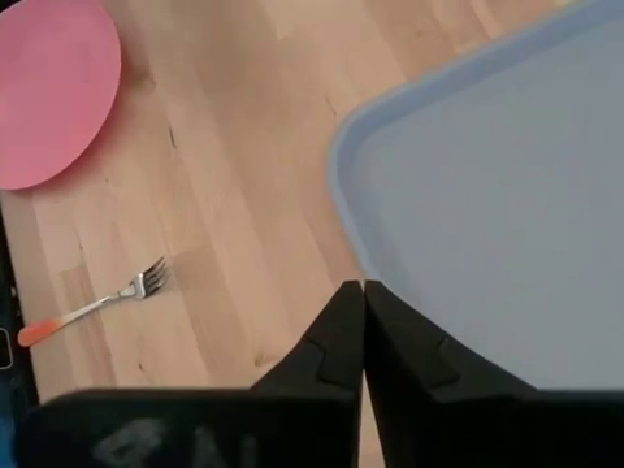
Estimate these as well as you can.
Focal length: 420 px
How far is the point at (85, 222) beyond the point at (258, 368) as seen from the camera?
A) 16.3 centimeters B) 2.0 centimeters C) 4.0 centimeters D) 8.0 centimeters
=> D
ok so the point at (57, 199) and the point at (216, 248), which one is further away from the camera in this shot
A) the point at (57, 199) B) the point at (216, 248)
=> A
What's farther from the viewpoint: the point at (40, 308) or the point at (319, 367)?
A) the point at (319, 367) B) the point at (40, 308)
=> B
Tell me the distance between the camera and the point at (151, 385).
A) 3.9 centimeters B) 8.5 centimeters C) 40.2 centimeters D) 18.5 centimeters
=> C
